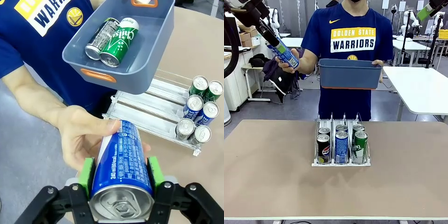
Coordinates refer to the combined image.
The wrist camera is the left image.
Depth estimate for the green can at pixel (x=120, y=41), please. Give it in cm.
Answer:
36.3 cm
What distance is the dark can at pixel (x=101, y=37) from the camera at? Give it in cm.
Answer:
37.6 cm
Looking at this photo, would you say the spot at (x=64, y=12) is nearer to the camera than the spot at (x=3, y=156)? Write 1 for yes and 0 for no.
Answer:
1
